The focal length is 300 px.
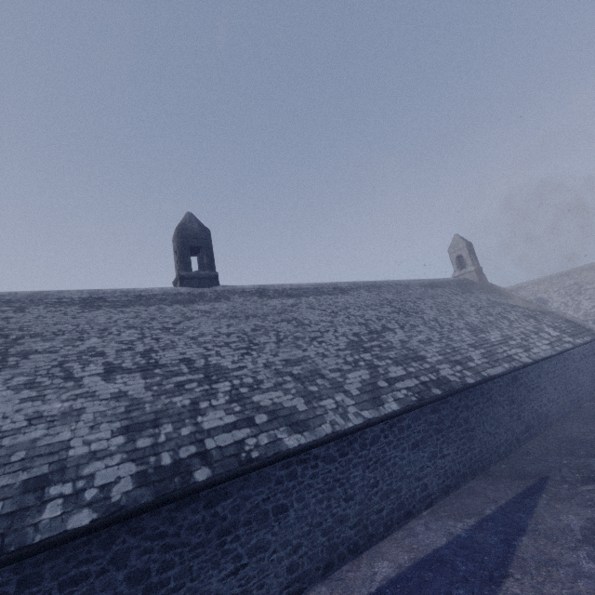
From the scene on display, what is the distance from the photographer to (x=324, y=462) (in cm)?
757

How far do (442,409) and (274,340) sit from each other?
6334mm

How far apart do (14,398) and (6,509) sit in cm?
275

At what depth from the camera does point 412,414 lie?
31.1 feet

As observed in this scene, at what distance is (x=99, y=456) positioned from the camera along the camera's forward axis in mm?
6027

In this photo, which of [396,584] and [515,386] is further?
[515,386]

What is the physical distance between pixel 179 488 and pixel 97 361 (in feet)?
15.5

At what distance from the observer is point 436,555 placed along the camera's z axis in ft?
22.4

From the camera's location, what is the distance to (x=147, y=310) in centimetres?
1159

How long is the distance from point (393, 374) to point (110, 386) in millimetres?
8821

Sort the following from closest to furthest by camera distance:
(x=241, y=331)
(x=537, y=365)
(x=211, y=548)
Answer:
(x=211, y=548)
(x=241, y=331)
(x=537, y=365)

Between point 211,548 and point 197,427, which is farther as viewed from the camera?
point 197,427

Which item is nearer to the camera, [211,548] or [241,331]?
[211,548]

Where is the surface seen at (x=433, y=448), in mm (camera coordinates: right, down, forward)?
(4360, 4836, 9523)

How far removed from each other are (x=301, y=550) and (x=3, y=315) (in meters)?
11.2

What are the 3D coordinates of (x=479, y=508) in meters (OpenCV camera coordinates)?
(5.08, 5.89, 8.32)

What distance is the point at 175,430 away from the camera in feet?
22.6

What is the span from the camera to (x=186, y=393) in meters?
7.97

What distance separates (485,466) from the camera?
413 inches

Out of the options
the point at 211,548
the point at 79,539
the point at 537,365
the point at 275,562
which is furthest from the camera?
the point at 537,365

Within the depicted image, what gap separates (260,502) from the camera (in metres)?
6.57

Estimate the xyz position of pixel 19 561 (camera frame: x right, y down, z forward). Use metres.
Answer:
(-4.23, 4.00, 4.52)

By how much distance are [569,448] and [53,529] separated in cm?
1523
